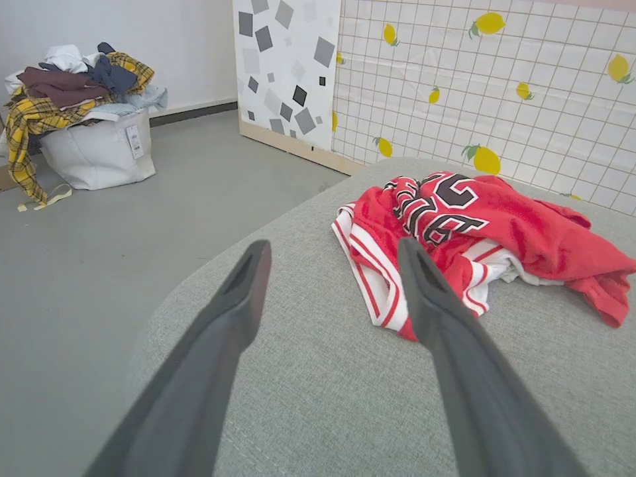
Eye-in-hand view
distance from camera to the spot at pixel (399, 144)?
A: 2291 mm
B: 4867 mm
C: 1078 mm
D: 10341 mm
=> C
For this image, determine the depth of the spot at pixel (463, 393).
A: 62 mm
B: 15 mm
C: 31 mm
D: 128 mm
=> A
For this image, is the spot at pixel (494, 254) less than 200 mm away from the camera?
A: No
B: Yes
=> A
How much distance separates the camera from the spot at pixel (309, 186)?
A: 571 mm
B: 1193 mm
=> B
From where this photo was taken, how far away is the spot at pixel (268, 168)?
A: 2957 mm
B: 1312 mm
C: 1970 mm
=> B
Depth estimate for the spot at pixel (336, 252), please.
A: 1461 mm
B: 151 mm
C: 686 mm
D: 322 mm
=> D
